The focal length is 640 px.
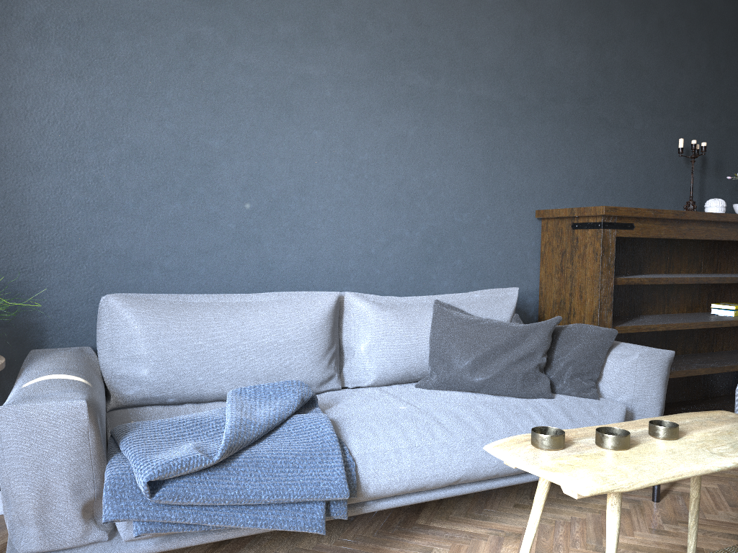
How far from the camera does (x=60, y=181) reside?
2.29m

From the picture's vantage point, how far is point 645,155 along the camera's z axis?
11.7 feet

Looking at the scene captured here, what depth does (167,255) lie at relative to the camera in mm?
2469

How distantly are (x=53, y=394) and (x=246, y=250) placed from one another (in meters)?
1.14

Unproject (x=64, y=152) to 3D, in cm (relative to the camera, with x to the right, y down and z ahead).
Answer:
(-109, -48, 229)

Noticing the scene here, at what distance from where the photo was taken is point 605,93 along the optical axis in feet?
11.2

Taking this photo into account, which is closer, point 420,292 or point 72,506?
point 72,506

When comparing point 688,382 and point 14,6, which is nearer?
point 14,6

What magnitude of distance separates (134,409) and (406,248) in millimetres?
1392

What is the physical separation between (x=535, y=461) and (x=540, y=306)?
206 centimetres

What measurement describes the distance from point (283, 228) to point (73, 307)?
860 mm

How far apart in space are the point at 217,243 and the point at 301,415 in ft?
3.02

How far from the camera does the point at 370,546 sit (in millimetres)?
2065

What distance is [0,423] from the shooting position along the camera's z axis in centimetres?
147

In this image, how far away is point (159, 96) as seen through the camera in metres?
2.42

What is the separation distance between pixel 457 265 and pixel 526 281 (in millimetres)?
433

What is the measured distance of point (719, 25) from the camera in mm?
3785

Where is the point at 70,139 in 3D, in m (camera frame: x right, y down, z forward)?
(-1.07, -0.53, 2.30)

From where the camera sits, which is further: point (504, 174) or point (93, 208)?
point (504, 174)

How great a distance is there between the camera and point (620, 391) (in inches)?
96.2

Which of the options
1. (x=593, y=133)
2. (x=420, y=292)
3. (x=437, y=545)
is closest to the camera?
(x=437, y=545)

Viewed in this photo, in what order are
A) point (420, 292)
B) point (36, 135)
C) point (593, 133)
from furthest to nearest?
point (593, 133) → point (420, 292) → point (36, 135)

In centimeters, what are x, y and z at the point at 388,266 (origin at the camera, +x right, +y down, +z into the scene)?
(9, -9, 290)
